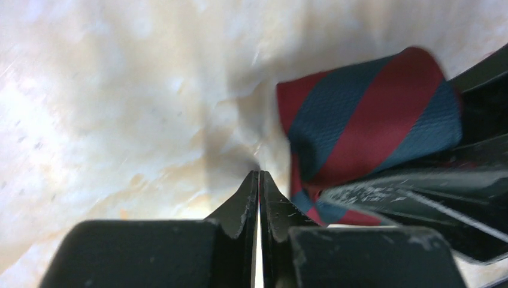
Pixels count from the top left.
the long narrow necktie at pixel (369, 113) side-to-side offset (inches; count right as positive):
1.7
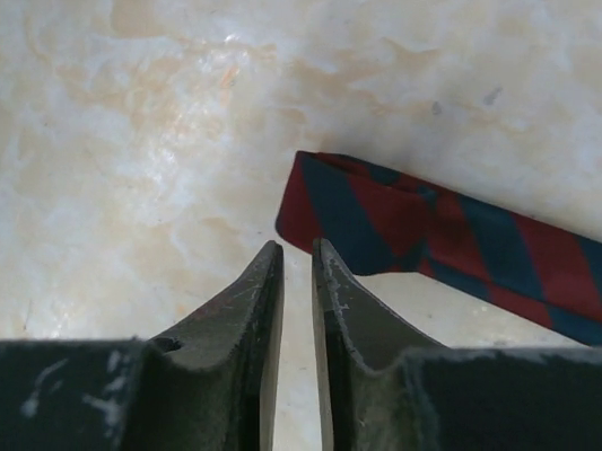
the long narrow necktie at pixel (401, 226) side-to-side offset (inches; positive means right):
1.8
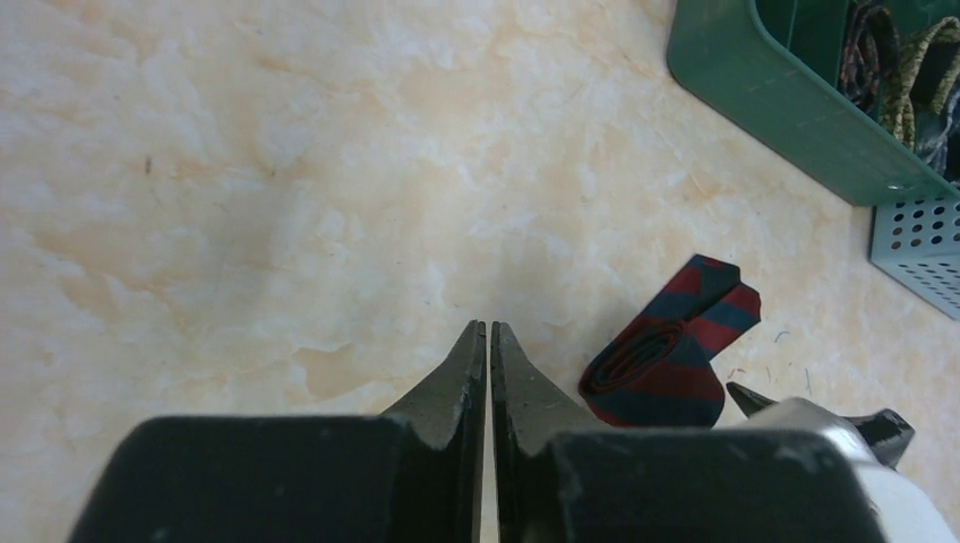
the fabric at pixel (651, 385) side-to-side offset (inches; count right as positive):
3.8
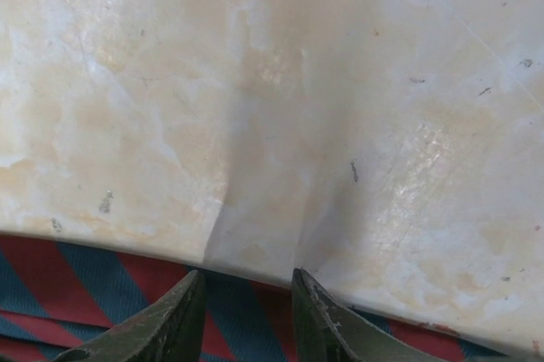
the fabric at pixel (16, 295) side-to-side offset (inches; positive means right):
-3.8
